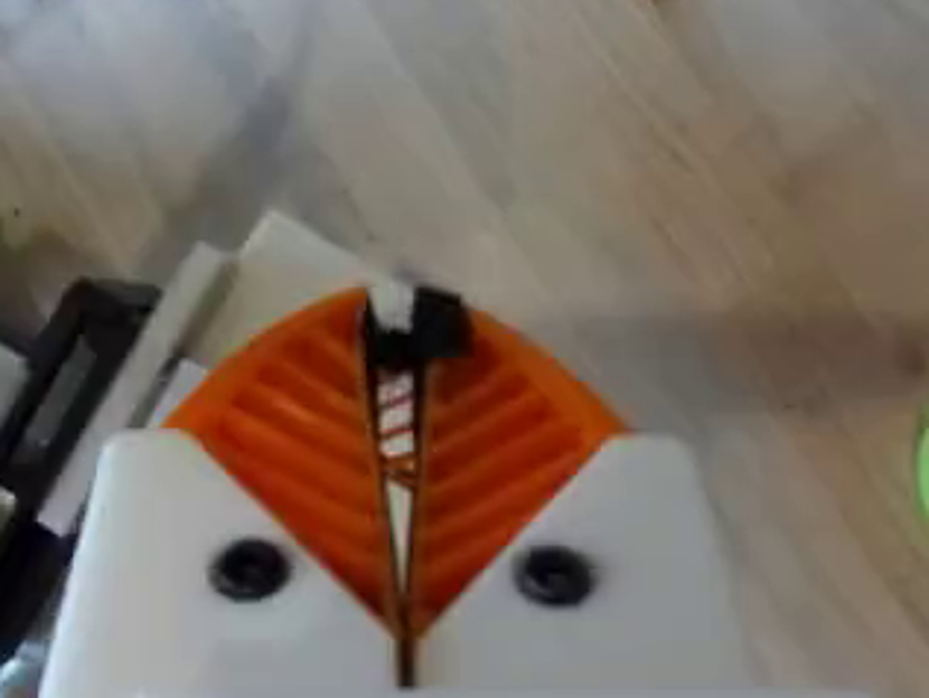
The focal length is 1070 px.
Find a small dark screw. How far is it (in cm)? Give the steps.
Location: (253, 561)
Edges: (209, 568), (288, 568)
Span in the image = 288 - 209 = 79 px
Physical span: about 1.0 cm
Distance = focal length * physical span / span in the image = 1070 * 1.0 / 79 = 13.5 cm
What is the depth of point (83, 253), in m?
0.439
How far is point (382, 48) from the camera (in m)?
0.425
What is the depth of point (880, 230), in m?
0.397
